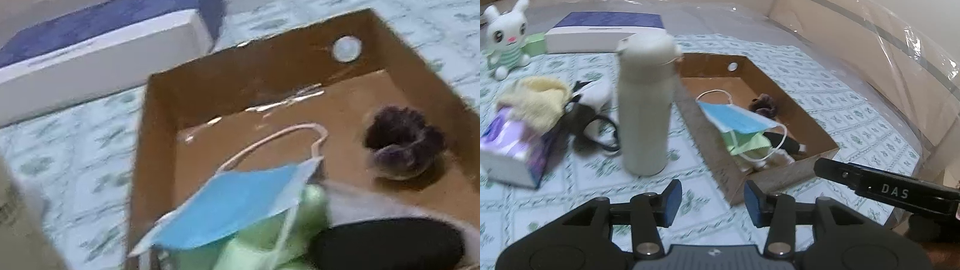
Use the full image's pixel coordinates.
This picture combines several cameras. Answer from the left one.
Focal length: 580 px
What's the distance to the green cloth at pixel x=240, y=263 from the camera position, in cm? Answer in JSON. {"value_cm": 27}
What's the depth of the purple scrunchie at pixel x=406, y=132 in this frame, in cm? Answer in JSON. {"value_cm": 38}
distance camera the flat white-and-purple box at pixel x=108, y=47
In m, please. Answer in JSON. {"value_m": 0.65}
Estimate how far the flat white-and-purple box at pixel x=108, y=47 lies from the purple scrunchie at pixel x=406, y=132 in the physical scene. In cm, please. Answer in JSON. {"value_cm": 40}
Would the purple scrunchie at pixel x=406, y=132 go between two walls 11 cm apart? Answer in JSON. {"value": true}
